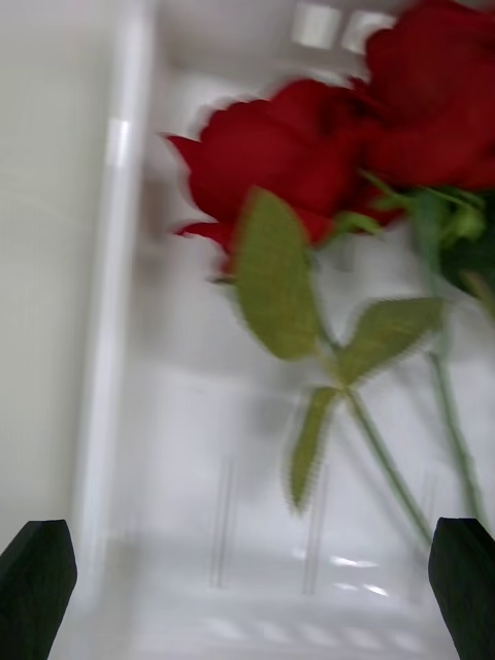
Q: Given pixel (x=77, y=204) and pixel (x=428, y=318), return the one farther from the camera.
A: Pixel (x=77, y=204).
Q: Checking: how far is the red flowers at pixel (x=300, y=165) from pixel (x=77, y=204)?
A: 127 mm.
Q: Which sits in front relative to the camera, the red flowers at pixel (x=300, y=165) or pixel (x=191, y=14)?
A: The red flowers at pixel (x=300, y=165).
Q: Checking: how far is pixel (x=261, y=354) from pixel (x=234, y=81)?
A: 143 mm.
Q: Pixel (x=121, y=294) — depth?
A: 200 mm.
